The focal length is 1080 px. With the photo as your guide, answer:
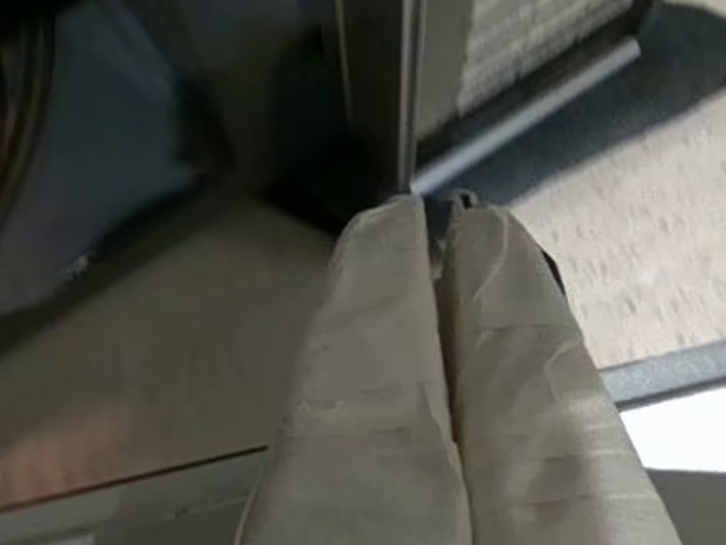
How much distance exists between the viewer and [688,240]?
405mm

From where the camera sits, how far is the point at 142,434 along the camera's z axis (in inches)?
15.57

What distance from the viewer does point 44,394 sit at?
0.40 m

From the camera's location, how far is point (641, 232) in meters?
0.41

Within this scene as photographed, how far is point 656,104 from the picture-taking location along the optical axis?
16.17 inches

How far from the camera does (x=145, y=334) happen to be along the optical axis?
40.3cm

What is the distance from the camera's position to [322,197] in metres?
0.40

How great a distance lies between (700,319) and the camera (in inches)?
15.69
